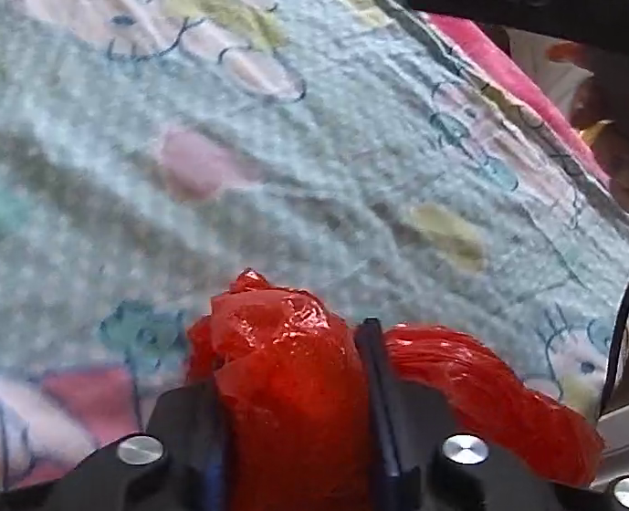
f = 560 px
Depth reading at the surface at (501, 162), in mm?
That's 267 millimetres.
Is the surface at (409, 334) nearer to the camera than the surface at (131, 63), or the other way round?
the surface at (409, 334)
which is nearer, the surface at (494, 384) or the surface at (523, 200)
The surface at (494, 384), I think.
Give me the depth of the surface at (209, 478). Use mm.
That's 77 millimetres.
What depth would a depth sensor at the camera report for the surface at (255, 278), in mm?
Looks like 132 millimetres.
How far from the surface at (494, 384) is the surface at (131, 63), in mm?
Roughly 157 millimetres in a straight line.
How far is it from the surface at (255, 278) over to the surface at (409, 334), in mm?
~39 millimetres
